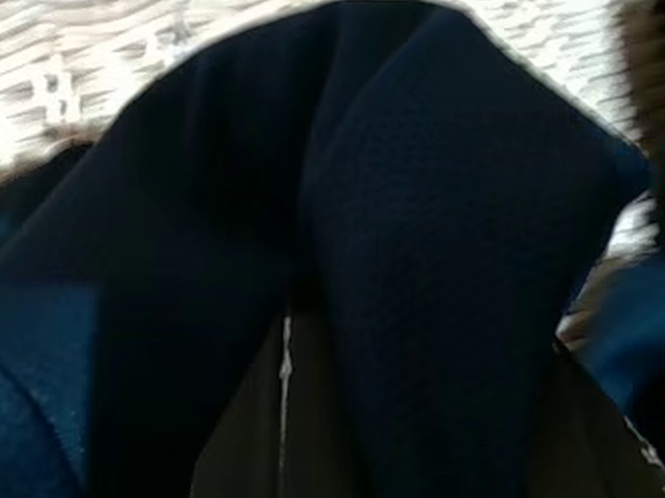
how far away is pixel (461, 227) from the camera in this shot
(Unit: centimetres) 8.0 cm.
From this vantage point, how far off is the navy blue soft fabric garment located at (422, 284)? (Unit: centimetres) 7.7 cm.
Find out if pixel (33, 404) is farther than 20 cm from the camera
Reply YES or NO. NO.
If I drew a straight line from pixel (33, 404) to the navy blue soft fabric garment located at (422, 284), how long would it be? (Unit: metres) 0.042 m.
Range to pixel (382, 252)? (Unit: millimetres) 79 mm.
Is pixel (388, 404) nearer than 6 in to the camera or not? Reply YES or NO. YES.
